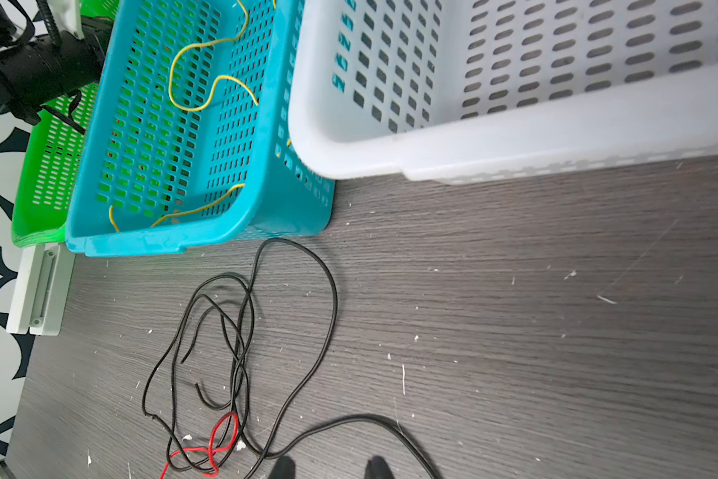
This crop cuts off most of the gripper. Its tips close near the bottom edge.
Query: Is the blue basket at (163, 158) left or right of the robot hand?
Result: Left.
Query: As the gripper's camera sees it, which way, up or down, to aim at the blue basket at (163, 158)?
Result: Up.
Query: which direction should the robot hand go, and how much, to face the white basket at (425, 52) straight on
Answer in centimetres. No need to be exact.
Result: Right: 5 cm; up: 11 cm.
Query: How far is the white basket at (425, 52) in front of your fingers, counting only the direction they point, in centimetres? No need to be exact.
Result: 19 cm.
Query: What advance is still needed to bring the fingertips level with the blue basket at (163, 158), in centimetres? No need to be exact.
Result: 31 cm.
